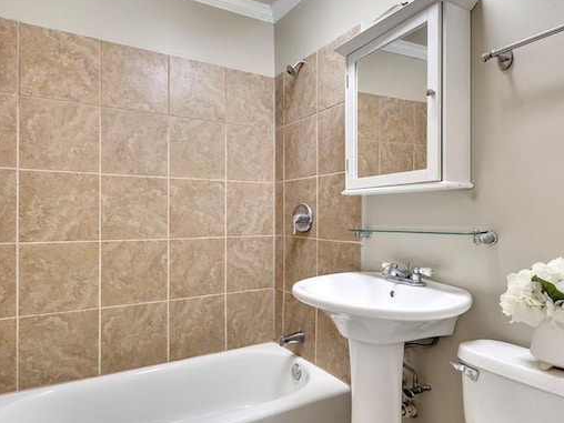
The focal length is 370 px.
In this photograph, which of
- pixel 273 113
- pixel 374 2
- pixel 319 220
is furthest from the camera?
pixel 273 113

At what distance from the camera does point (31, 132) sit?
1.68 m

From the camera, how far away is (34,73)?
1.69 meters

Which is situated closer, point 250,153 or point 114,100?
point 114,100

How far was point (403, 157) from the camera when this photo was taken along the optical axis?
135 centimetres

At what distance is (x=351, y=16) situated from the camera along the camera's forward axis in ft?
5.67

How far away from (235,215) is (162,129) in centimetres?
61

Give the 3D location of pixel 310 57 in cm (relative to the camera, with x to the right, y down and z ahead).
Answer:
(15, -81, 199)

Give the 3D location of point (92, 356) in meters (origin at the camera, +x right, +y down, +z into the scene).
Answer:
(-0.92, 0.70, 1.79)

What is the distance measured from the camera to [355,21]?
5.60 ft

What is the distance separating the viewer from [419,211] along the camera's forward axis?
141 cm

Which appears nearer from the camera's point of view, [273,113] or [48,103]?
[48,103]

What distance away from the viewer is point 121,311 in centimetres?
186

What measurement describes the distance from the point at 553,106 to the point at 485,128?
194mm

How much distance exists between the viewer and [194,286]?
80.6 inches

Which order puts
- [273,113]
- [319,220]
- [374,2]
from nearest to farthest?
[374,2] < [319,220] < [273,113]

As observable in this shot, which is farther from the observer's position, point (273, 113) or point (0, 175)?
point (273, 113)

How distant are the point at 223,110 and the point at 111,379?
1.50m

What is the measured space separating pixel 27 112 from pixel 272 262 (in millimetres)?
1445

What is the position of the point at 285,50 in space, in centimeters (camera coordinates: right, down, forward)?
(2, -94, 221)

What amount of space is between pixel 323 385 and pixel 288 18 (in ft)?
6.49

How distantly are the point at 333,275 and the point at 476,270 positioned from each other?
53 cm

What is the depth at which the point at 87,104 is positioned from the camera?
1.79 metres
